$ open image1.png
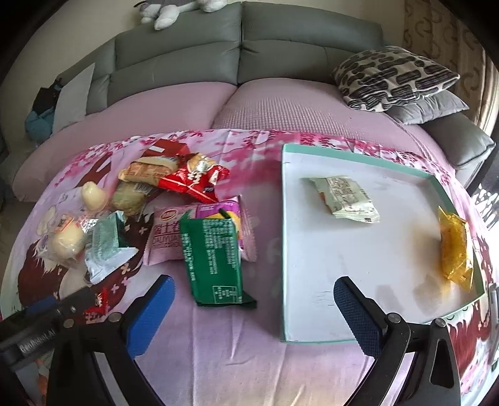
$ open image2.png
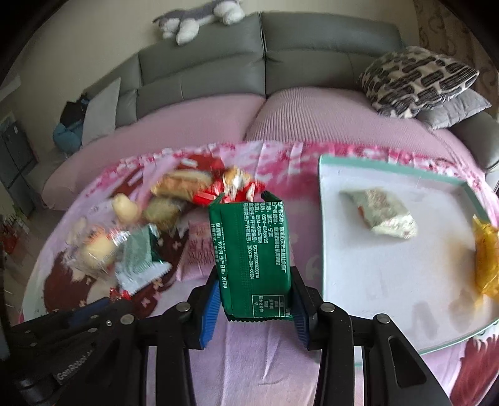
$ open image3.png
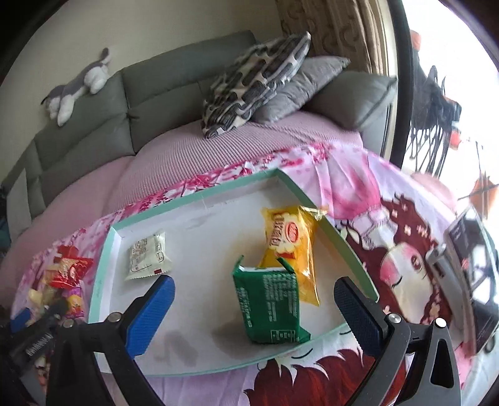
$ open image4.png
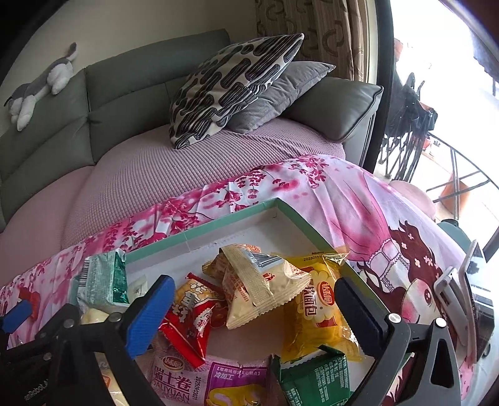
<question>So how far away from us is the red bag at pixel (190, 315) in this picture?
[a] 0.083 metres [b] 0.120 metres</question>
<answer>[b] 0.120 metres</answer>
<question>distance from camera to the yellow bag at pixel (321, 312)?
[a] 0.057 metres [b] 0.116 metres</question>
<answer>[b] 0.116 metres</answer>
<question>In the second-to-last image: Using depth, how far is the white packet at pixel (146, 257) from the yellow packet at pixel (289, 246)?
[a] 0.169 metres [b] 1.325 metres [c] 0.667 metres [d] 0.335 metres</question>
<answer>[a] 0.169 metres</answer>
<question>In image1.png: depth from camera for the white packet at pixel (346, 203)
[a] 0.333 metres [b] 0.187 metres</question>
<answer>[b] 0.187 metres</answer>
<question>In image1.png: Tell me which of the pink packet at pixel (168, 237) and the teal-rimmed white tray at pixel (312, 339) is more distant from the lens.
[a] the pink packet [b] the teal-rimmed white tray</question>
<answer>[a] the pink packet</answer>
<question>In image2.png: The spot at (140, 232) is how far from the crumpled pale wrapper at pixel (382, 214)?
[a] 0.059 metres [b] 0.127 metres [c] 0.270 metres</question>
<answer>[c] 0.270 metres</answer>
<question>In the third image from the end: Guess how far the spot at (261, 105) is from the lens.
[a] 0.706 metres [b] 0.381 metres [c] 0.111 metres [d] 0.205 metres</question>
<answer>[a] 0.706 metres</answer>
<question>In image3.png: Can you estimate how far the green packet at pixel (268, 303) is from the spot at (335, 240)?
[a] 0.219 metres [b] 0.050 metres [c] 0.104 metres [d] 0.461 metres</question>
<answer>[c] 0.104 metres</answer>
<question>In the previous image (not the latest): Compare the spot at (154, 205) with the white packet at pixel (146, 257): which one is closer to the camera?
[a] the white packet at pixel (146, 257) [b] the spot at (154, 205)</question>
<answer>[a] the white packet at pixel (146, 257)</answer>
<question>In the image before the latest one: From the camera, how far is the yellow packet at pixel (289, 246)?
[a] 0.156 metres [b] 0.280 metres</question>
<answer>[a] 0.156 metres</answer>
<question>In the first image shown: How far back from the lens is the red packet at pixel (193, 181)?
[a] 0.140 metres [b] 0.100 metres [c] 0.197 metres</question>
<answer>[c] 0.197 metres</answer>
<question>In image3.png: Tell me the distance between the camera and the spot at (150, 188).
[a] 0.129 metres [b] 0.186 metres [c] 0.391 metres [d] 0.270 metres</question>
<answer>[c] 0.391 metres</answer>
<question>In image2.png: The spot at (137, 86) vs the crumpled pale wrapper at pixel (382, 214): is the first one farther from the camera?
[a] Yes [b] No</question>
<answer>[a] Yes</answer>
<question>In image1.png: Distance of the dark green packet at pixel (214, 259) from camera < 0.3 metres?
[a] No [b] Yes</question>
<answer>[b] Yes</answer>
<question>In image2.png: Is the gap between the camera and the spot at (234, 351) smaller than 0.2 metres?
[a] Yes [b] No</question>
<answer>[a] Yes</answer>
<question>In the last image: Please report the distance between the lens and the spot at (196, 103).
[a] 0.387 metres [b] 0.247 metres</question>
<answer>[a] 0.387 metres</answer>
